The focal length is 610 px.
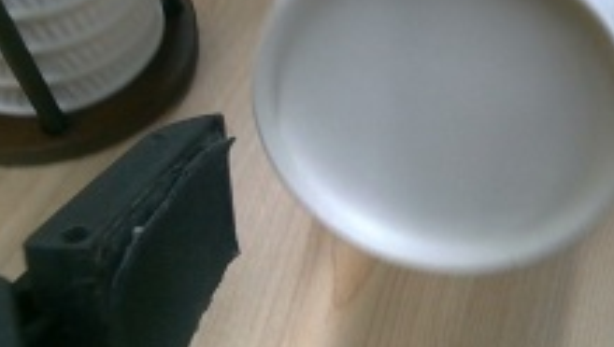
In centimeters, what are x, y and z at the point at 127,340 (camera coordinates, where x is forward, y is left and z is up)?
(7.3, 1.9, -1.8)

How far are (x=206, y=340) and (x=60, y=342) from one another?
13.1cm

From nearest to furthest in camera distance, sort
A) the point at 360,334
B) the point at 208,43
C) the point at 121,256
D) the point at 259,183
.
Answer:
1. the point at 121,256
2. the point at 360,334
3. the point at 259,183
4. the point at 208,43

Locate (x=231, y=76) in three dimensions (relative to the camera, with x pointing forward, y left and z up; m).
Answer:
(0.248, 0.029, 0.039)

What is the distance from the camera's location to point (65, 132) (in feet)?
0.72

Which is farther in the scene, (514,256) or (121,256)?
(514,256)

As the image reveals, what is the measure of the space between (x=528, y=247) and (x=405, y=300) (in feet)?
0.36

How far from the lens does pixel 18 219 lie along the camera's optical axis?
21.5 cm

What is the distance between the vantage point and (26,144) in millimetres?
218

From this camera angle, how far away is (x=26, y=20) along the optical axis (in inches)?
7.15

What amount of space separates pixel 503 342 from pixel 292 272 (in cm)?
7.3

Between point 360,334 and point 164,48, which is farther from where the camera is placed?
point 164,48

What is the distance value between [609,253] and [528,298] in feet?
0.13

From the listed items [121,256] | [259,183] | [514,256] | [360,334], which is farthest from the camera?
[259,183]

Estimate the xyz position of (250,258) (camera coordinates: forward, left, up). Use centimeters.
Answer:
(21.1, 1.7, -2.8)

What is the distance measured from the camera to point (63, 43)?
0.640 feet

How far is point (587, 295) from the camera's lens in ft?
0.68

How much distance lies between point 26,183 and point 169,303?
15.8cm

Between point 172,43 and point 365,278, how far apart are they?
11.5 cm

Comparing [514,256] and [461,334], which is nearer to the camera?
[514,256]

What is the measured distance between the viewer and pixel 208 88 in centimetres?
24.5

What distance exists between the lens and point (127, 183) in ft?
0.26

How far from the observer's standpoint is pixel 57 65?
20.1 cm
